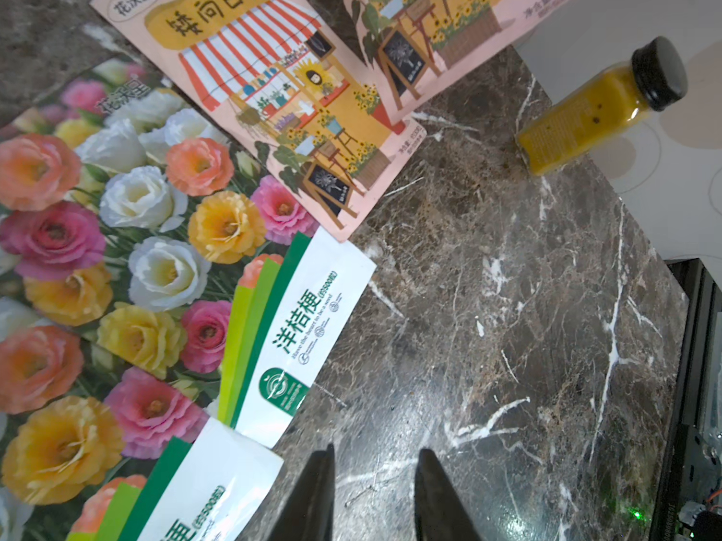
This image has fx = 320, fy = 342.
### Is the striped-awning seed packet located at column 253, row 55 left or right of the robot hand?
Easy: left.

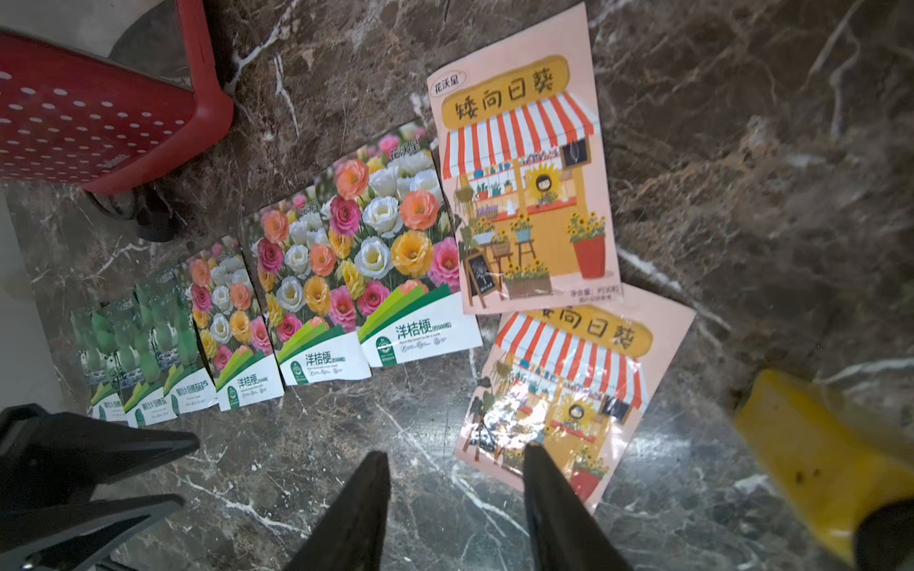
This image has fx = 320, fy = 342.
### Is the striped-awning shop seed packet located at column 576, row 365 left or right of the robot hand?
Easy: right.

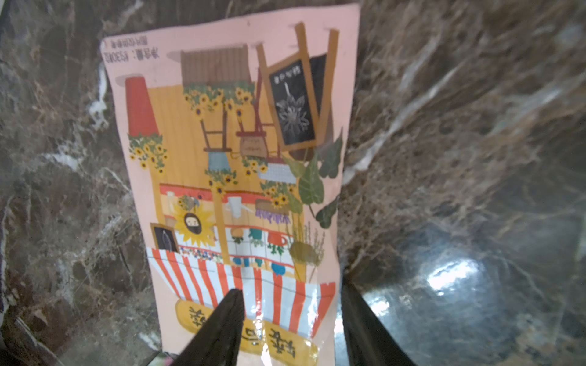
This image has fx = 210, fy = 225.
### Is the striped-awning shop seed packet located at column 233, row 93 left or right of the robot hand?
Easy: left.

